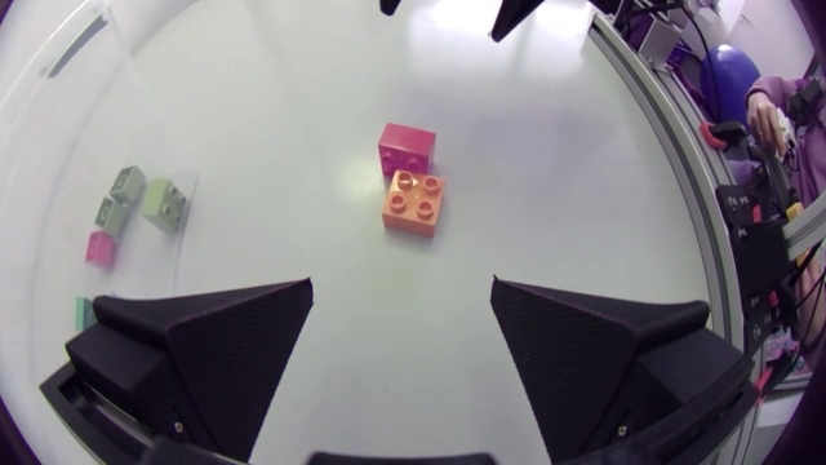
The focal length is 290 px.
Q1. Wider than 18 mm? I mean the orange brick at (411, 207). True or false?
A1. True

